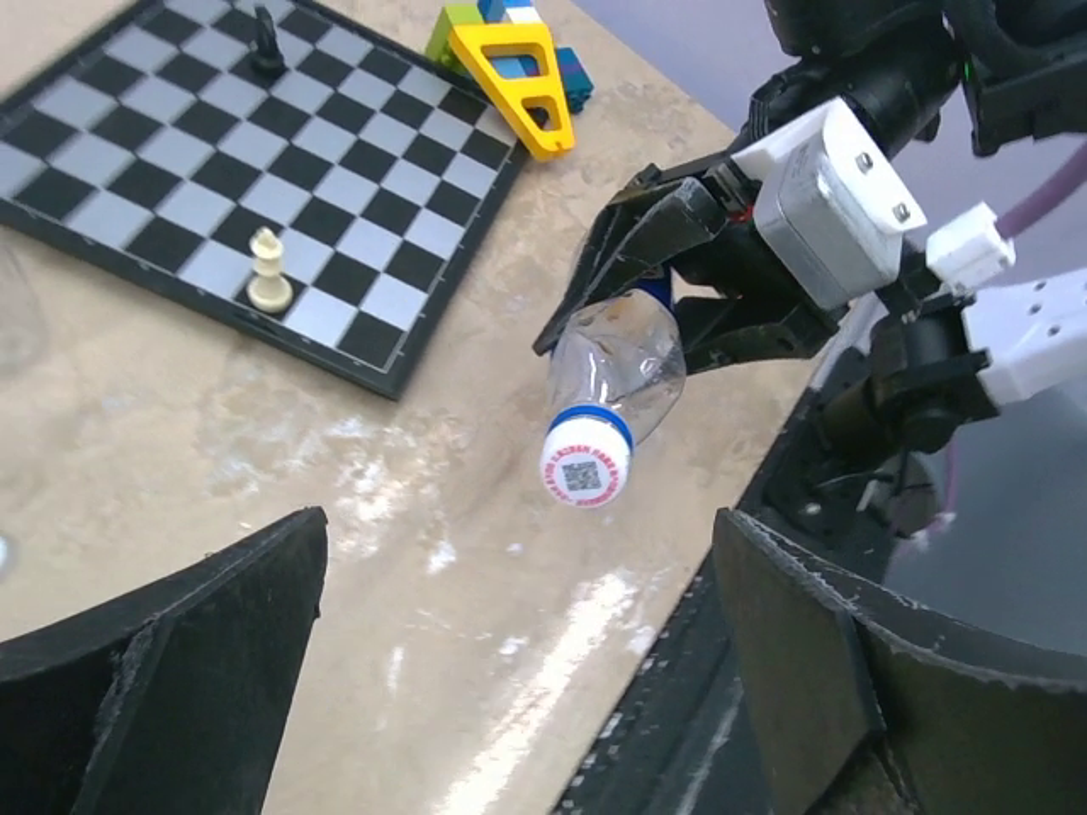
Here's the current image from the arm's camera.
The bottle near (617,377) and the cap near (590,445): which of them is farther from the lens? My answer is the bottle.
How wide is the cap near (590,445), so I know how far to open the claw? Somewhere near 2.8 centimeters.
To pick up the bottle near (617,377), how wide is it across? Looks like 5.2 centimeters.
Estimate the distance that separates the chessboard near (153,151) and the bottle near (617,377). 39.3 centimeters or so.
